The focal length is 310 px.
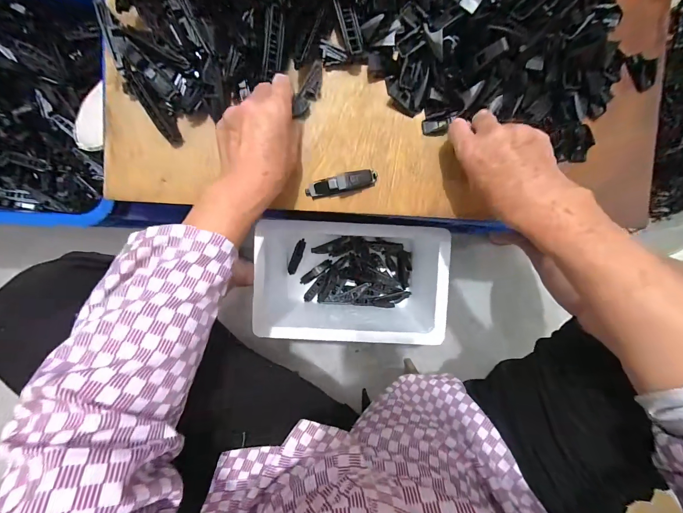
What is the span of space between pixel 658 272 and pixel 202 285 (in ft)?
1.12

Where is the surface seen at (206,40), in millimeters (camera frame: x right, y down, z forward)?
(-137, -219, 313)

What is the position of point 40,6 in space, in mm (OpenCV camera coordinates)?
(-500, -415, 511)

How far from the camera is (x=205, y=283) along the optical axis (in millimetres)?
250

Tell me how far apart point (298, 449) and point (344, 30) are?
1.419 ft

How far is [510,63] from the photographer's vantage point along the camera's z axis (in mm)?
322

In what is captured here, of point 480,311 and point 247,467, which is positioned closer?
point 247,467

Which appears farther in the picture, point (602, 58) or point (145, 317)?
point (602, 58)

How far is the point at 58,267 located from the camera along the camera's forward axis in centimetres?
28.8

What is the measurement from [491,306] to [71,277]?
0.72m

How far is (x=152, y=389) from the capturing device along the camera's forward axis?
0.22 m

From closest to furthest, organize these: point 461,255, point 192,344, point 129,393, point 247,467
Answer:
1. point 129,393
2. point 192,344
3. point 247,467
4. point 461,255

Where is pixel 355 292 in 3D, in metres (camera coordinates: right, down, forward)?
(0.028, 0.074, 0.645)

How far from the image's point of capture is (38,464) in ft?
0.54

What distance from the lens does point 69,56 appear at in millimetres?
540

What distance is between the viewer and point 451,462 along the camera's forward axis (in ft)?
1.04

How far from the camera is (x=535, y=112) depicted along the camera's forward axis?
329mm

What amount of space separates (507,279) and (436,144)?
42.8 centimetres

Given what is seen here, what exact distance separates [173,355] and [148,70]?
0.29 m

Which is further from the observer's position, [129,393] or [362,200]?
[362,200]

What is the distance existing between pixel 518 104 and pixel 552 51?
0.194ft

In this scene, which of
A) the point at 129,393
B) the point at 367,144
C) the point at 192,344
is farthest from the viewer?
the point at 367,144

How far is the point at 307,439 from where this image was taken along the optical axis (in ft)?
1.04
